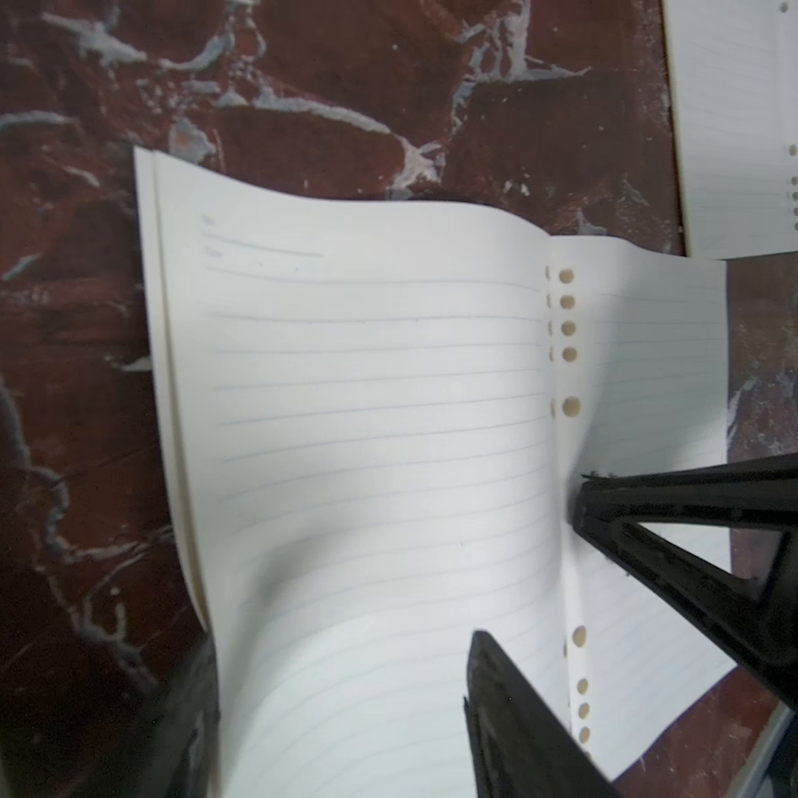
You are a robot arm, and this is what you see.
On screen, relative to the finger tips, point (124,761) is lower.
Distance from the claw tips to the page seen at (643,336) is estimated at 19.5 centimetres.
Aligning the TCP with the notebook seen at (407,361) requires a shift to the right.
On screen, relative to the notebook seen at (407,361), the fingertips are lower.
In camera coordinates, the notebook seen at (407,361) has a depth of 13.4 centimetres.
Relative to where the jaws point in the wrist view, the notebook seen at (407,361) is 3.6 centimetres up.
